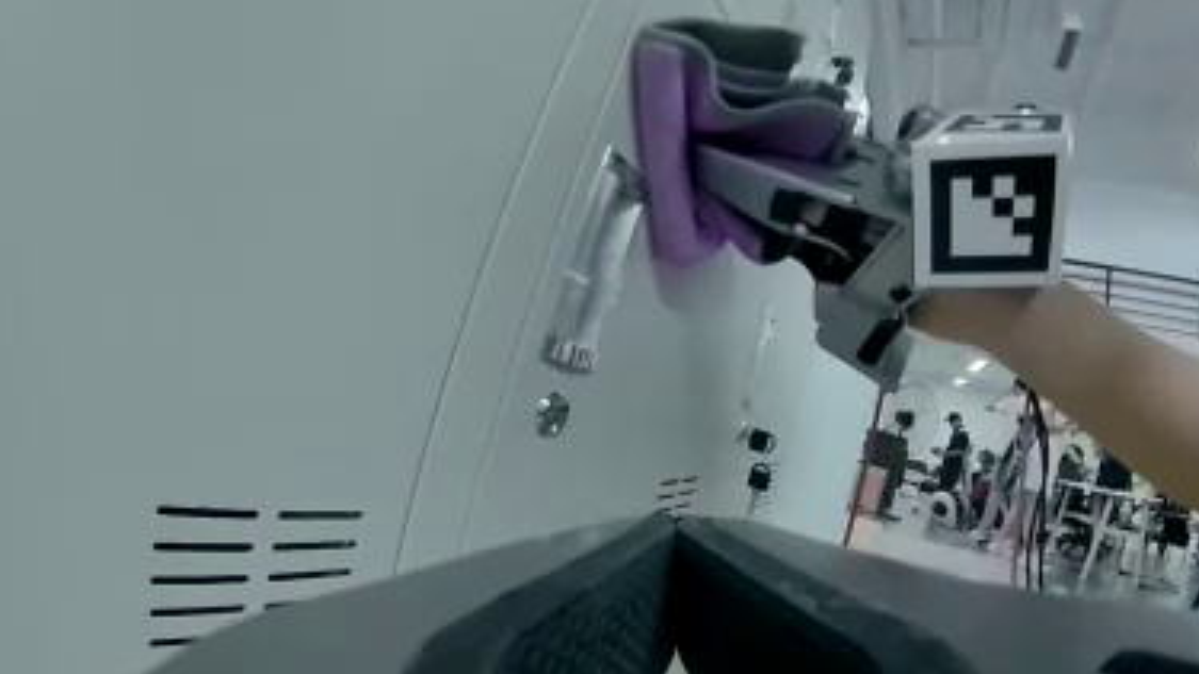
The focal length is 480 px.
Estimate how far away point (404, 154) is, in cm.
13.9
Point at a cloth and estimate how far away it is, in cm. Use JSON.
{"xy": [705, 81], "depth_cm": 22.9}
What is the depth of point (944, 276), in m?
0.195
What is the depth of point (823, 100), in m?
0.222
